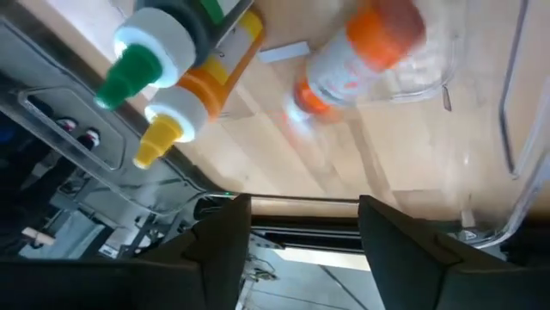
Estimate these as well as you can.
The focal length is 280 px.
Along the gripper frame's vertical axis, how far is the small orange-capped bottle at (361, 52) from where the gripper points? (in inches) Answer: 2.3 inches up.
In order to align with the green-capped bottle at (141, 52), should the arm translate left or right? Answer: Left.
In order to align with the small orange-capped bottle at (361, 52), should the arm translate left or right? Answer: Right.
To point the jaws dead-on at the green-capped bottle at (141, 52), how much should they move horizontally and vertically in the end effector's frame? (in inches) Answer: 2.4 inches left; 2.3 inches up.
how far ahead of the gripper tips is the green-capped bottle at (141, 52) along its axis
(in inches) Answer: 0.5 inches.
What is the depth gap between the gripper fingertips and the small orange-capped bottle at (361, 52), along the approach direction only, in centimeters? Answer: 5.7 centimeters.
